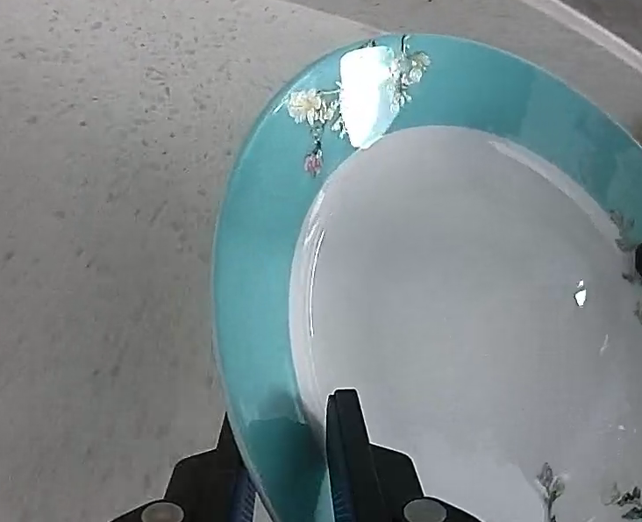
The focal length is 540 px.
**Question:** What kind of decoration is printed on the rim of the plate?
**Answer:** It has a floral pattern with small blossoms and leaves.

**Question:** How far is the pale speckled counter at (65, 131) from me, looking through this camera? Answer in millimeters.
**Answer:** 206 mm.

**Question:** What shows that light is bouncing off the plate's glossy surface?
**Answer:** There are bright white reflections on its rim and centre.

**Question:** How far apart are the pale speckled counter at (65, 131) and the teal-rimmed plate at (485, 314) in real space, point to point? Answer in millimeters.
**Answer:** 181 mm.

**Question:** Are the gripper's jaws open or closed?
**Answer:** The jaws are open, with a gap between them.

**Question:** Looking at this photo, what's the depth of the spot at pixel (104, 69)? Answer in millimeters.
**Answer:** 225 mm.

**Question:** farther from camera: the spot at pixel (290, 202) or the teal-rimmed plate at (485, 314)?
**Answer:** The teal-rimmed plate at (485, 314).

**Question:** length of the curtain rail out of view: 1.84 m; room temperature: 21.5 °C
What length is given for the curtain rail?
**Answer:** 1.84 m

